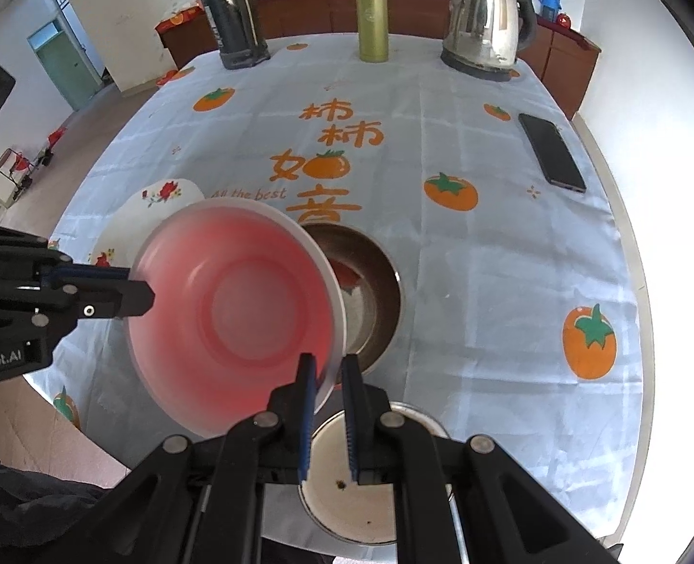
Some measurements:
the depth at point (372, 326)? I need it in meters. ~0.21 meters
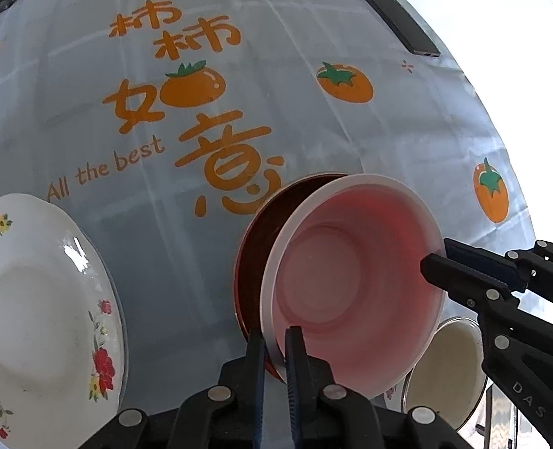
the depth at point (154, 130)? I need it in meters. ~0.21 meters
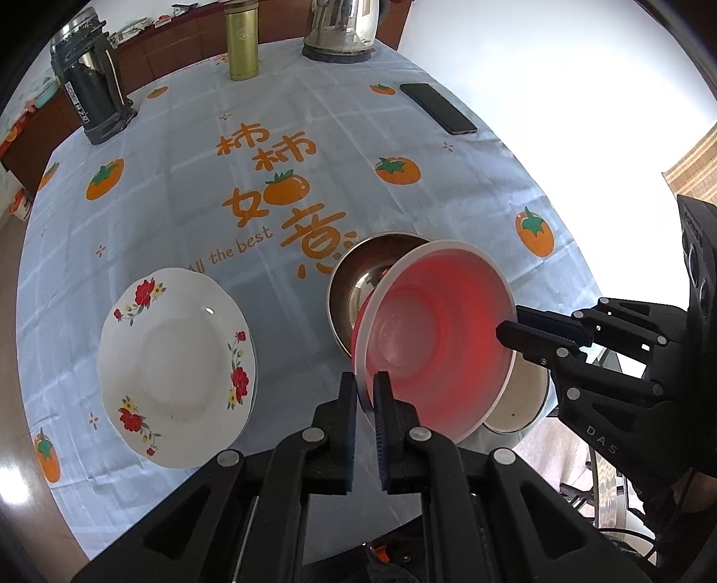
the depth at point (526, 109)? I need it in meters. ~0.36 meters
